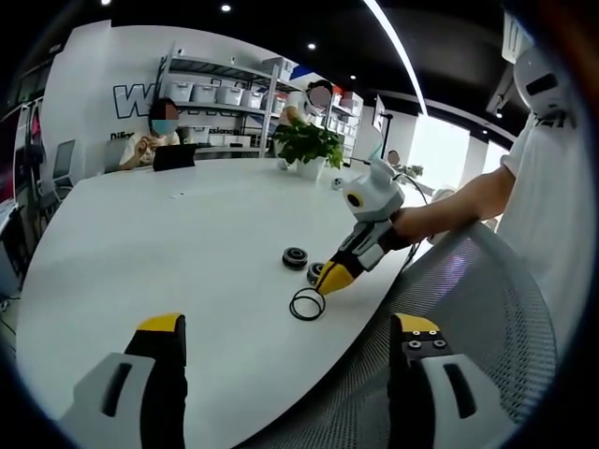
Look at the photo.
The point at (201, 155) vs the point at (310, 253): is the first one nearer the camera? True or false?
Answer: false
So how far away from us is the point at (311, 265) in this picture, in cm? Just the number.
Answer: 31.4
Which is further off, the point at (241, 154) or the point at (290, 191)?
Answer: point at (241, 154)
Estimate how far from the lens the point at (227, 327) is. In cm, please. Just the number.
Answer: 20.1
